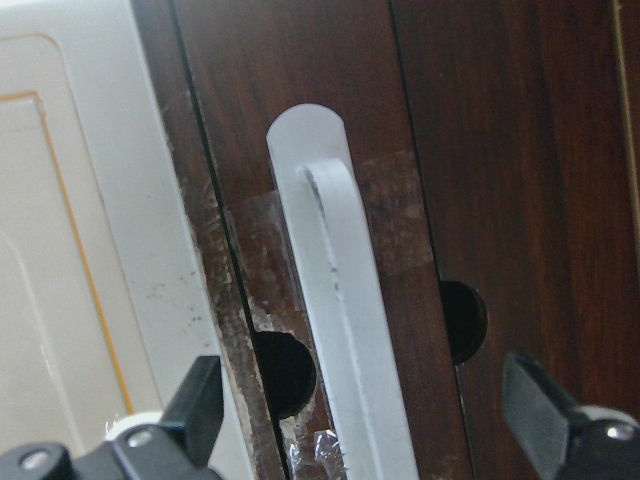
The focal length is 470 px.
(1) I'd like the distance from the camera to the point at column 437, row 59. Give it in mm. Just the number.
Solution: 187
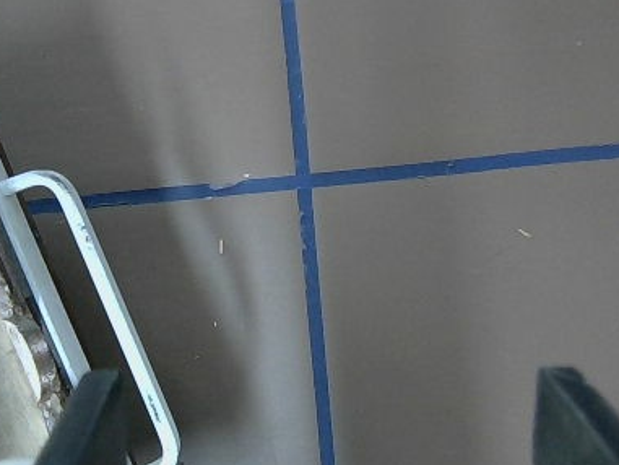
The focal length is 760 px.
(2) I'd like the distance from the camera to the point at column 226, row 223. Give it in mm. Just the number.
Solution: 508
